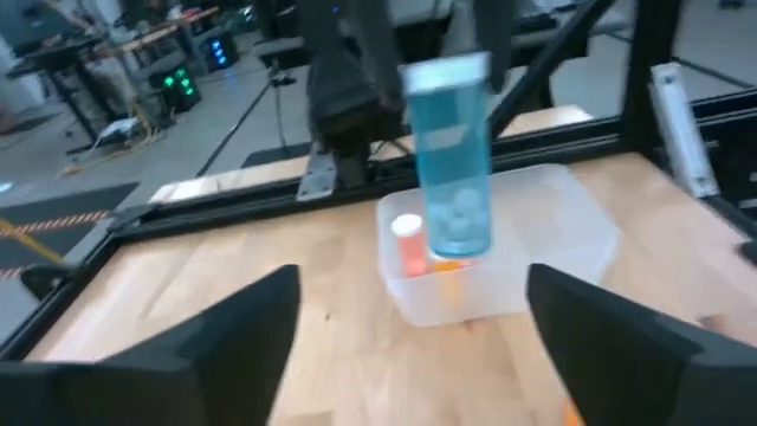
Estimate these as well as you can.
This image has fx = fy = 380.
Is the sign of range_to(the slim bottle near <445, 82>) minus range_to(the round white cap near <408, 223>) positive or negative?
negative
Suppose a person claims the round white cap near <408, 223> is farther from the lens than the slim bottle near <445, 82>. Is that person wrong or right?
right
